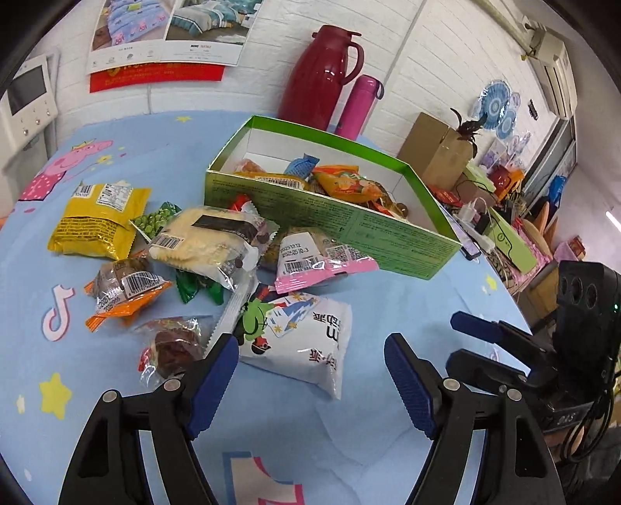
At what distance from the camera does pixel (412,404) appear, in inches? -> 3.0
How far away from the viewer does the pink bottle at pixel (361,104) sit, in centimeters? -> 47.8
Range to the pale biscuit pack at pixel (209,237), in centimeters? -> 14.8
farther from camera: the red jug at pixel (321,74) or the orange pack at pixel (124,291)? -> red jug
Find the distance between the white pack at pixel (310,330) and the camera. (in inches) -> 6.0
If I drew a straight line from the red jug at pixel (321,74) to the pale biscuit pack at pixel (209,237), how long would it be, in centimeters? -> 50.1
